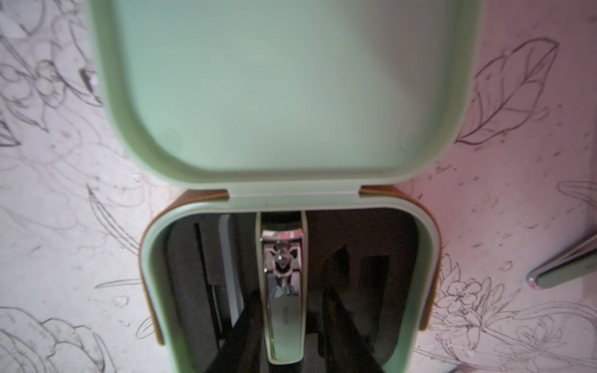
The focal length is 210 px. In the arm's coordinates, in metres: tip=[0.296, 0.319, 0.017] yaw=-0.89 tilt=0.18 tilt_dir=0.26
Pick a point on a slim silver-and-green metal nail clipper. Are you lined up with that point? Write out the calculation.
Slim silver-and-green metal nail clipper: pixel (284, 310)
Going straight down, the gripper lands at: (295, 301)
Offset right in the picture ≈ -0.005 m
Offset up in the picture ≈ 0.005 m, ignoring height (the point only appears below the landing spot because of the viewpoint)
Picture right, in the arm's axes = (cos(yaw), sin(yaw)) = (cos(-0.89), sin(-0.89)) = (0.629, -0.777)
Picture up, in the arm's axes = (-sin(yaw), cos(yaw)) = (0.777, 0.629)
Move = offset right × picture right + offset up × picture up = -0.005 × (0.629, -0.777) + 0.005 × (0.777, 0.629) = (0.001, 0.007) m
New position = tip + move = (0.296, 0.319) + (0.001, 0.007) = (0.297, 0.326) m
Distance to move = √(0.001² + 0.007²) = 0.007 m
Lined up (within 0.02 m)? 0.007 < 0.02, so yes
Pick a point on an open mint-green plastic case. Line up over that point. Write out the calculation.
Open mint-green plastic case: pixel (151, 258)
Going straight down, the gripper lands at: (295, 301)
Offset right in the picture ≈ -0.050 m
Offset up in the picture ≈ 0.032 m
Picture right, in the arm's axes = (cos(yaw), sin(yaw)) = (cos(-0.89), sin(-0.89)) = (0.629, -0.777)
Picture up, in the arm's axes = (-sin(yaw), cos(yaw)) = (0.777, 0.629)
Move = offset right × picture right + offset up × picture up = -0.050 × (0.629, -0.777) + 0.032 × (0.777, 0.629) = (-0.007, 0.059) m
New position = tip + move = (0.296, 0.319) + (-0.007, 0.059) = (0.289, 0.378) m
Distance to move = √((-0.007)² + 0.059²) = 0.059 m
Lined up before the move (within 0.02 m)? 0.059 ≥ 0.02, so no
